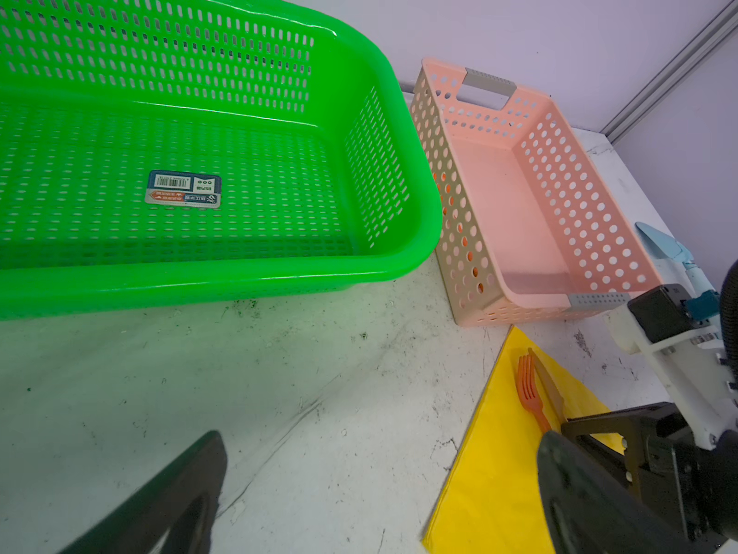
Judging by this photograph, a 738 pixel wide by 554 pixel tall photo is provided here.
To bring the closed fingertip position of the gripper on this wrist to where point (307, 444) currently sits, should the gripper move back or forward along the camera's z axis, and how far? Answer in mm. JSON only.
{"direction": "forward", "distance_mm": 128}

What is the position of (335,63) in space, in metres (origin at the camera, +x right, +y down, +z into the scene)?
(-0.033, -0.198, 0.309)

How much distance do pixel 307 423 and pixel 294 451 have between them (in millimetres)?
18

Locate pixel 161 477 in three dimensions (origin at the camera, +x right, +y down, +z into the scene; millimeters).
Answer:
(-50, 45, 78)

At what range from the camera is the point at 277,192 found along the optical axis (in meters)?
0.306

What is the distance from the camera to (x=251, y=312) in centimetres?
25.3

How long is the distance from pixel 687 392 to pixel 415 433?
7.13 inches

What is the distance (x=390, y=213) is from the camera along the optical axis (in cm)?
26.2

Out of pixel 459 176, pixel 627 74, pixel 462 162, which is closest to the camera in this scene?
pixel 459 176

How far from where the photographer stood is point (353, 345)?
0.867ft

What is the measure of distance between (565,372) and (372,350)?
20.7 cm

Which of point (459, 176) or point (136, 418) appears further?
point (459, 176)

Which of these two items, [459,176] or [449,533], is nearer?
[449,533]

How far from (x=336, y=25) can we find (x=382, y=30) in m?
0.154

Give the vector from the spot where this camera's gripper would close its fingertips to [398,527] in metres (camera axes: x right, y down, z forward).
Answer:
(0.017, 0.111, 0.121)

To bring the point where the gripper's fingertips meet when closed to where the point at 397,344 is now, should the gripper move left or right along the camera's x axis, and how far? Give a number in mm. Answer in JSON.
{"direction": "right", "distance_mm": 21}

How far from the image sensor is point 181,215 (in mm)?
268

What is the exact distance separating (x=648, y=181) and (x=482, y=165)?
45.1 cm

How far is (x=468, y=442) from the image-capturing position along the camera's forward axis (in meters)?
0.253

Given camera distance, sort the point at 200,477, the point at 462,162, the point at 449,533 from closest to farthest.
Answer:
the point at 200,477 → the point at 449,533 → the point at 462,162

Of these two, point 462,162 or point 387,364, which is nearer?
point 387,364

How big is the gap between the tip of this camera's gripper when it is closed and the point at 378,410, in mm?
160

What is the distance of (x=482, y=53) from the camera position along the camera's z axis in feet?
1.524

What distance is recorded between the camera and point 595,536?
71mm

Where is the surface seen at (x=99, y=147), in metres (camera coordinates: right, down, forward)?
(-0.226, -0.102, 0.273)

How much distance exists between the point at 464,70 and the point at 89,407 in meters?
0.452

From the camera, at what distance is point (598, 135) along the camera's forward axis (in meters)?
0.616
